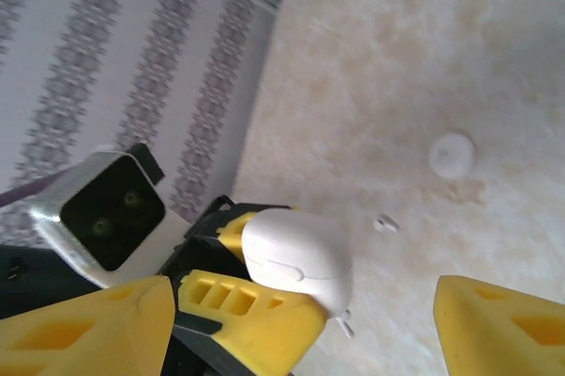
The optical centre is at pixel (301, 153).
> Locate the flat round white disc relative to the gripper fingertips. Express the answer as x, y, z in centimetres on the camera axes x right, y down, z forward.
(15.9, -3.4, 30.0)
